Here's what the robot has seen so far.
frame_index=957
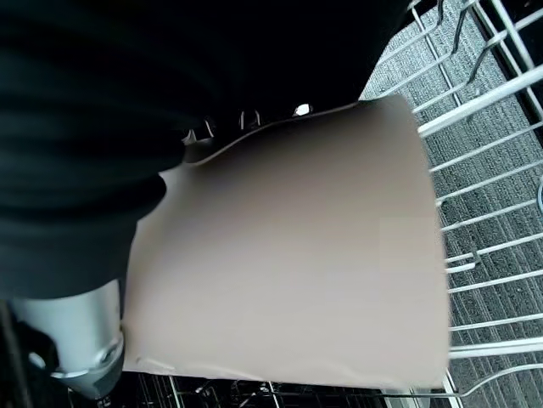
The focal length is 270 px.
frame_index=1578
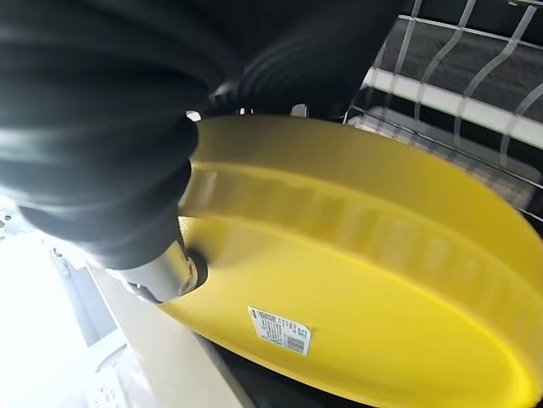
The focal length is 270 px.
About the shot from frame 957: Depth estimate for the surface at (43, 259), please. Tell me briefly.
About 6.0 cm from the camera.
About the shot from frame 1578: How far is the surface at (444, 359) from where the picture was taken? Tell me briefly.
About 10.9 cm from the camera.
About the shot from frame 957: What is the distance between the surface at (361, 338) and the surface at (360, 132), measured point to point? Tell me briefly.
Looks like 5.9 cm.
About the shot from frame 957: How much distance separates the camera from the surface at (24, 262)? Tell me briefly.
6.1 cm.
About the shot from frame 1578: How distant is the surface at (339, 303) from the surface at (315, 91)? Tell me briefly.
Somewhere around 7.6 cm.
